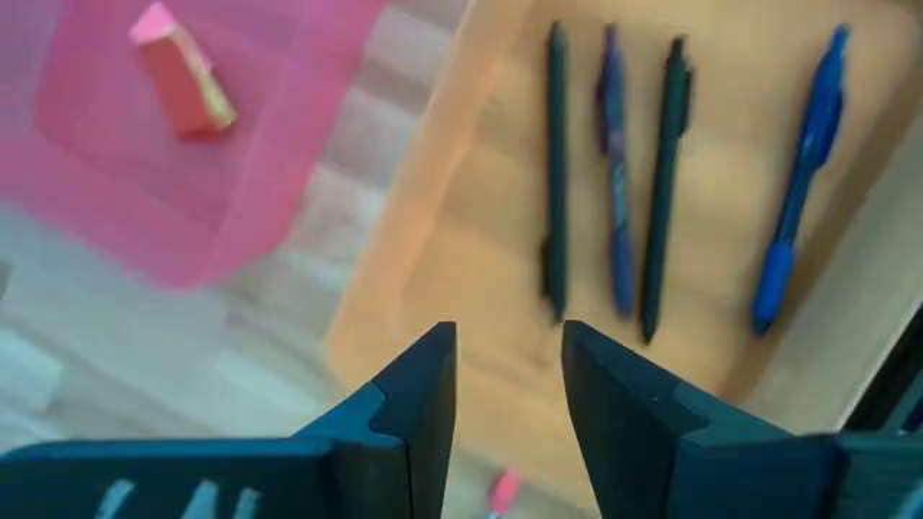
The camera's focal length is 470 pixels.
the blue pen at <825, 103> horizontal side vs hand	Right.
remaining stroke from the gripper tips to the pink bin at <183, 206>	160 mm.
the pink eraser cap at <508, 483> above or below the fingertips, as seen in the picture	Below.
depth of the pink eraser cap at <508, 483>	257 mm.
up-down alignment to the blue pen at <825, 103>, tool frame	Up by 49 mm.
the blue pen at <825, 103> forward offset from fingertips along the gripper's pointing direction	124 mm.
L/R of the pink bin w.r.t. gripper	Left.
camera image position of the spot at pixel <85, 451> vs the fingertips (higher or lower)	Lower.
